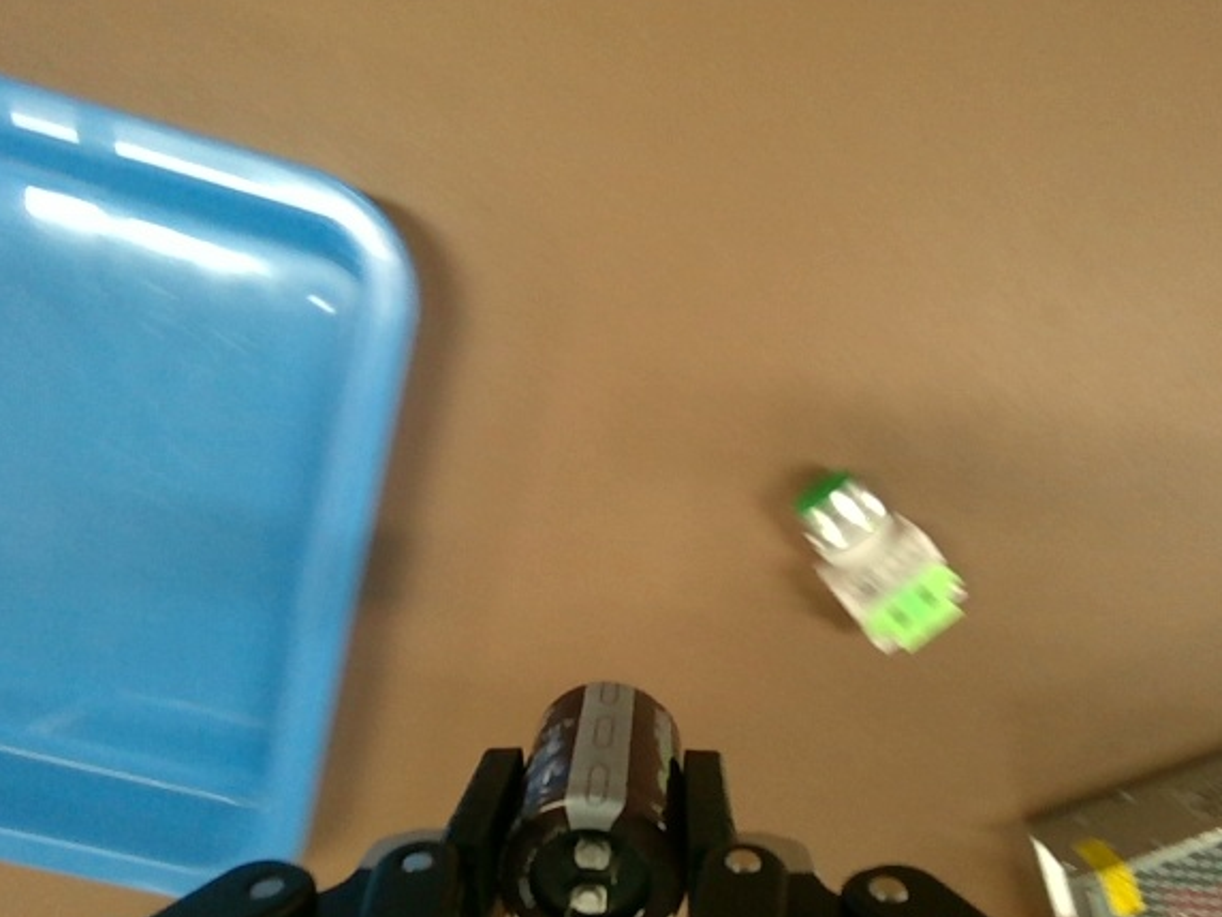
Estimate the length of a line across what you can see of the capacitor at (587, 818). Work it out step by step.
True span: about 2.6 cm
Edges: (518, 818), (680, 818)
Span in the image = 680 - 518 = 162 px
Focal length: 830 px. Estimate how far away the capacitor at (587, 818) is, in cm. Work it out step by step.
Depth = focal length * true span / span in the image = 830 * 2.6 / 162 = 13.3 cm
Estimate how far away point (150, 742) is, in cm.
32.0
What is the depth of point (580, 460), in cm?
30.1
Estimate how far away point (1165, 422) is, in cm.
30.5
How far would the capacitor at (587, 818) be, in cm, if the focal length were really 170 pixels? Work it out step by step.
Depth = focal length * true span / span in the image = 170 * 2.6 / 162 = 2.7 cm
